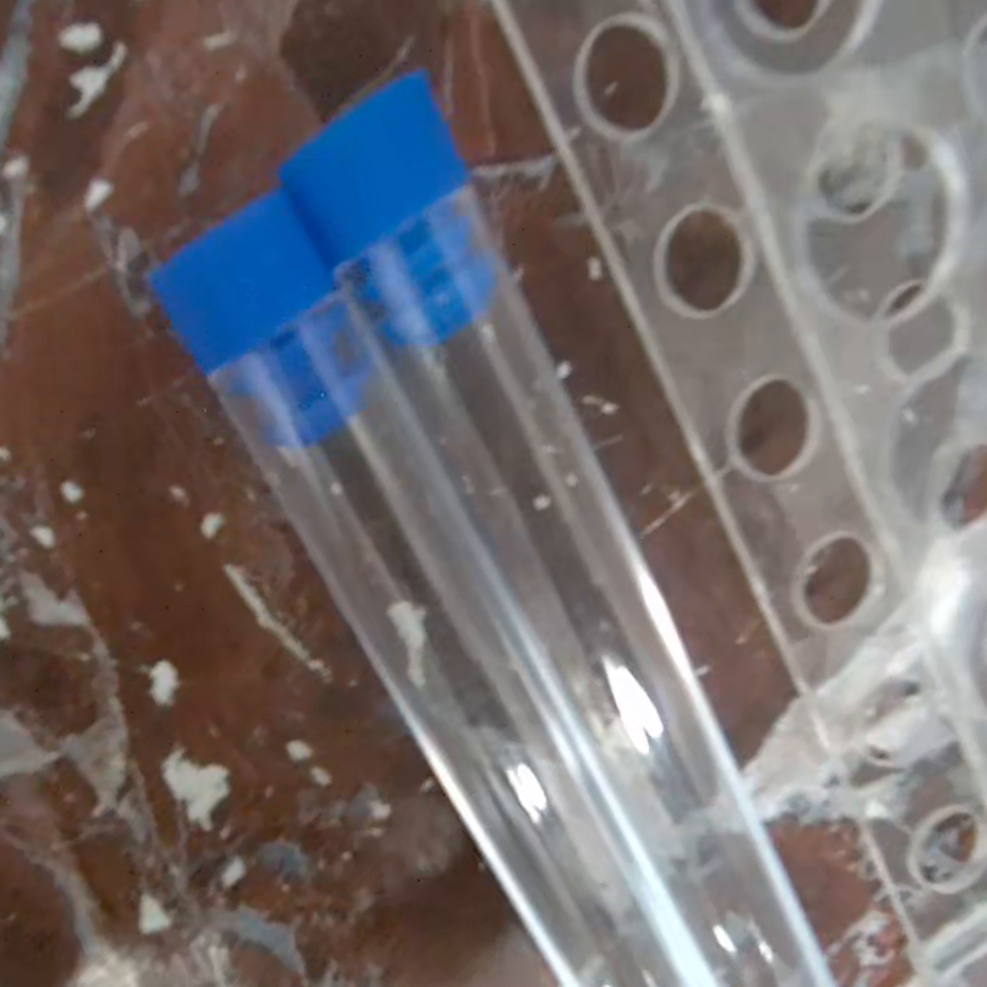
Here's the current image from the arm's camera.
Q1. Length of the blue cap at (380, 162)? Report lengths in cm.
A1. 1.6 cm

